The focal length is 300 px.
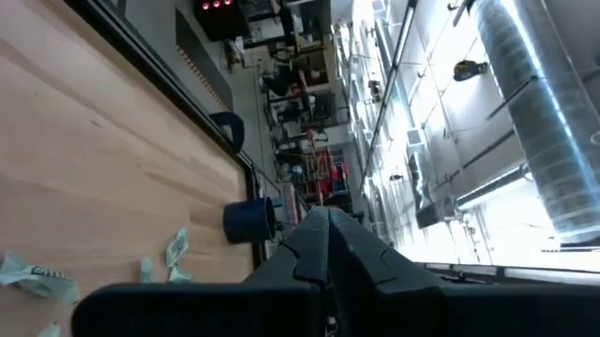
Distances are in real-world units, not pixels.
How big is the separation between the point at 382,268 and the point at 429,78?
4.315 metres

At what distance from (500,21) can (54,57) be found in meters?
2.592

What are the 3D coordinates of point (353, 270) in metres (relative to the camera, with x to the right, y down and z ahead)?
(0.012, 0.023, 0.072)

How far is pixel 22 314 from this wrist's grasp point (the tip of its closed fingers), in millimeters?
223

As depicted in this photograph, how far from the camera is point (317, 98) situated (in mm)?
4550

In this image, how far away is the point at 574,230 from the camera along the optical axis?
1.720 m

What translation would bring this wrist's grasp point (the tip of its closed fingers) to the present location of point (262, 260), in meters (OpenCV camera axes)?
(-0.114, 0.213, 0.677)

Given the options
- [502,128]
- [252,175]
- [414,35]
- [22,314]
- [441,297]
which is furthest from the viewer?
[414,35]

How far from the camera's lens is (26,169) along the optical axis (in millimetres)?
217

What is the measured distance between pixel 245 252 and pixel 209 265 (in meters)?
0.225

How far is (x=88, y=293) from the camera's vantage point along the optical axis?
24.8 cm

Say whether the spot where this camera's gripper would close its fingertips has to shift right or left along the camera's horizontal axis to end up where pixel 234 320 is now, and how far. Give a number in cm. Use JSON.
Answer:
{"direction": "left", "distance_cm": 1.8}

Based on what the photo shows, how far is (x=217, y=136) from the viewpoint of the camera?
2.025 feet

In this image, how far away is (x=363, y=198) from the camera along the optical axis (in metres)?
4.507

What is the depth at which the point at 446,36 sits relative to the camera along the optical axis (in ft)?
10.933

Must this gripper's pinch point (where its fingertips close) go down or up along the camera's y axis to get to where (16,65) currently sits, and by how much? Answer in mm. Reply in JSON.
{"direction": "up", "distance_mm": 98}

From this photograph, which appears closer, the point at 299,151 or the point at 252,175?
the point at 252,175

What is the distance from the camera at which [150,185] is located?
36.3 centimetres

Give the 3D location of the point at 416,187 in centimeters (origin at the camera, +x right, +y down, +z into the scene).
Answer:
(160.5, 22.9, 425.5)

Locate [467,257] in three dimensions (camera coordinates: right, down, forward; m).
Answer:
(1.879, 0.986, 3.432)

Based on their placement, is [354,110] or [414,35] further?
[354,110]

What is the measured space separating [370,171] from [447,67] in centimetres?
178.1

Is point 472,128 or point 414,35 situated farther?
point 414,35

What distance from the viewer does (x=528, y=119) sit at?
195.4 cm

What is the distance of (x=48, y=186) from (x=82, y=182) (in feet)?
0.109

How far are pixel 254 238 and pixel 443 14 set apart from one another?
366.8cm

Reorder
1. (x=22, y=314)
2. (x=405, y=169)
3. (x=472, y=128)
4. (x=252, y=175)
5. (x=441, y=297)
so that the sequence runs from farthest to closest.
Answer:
(x=405, y=169) > (x=472, y=128) > (x=252, y=175) > (x=22, y=314) > (x=441, y=297)
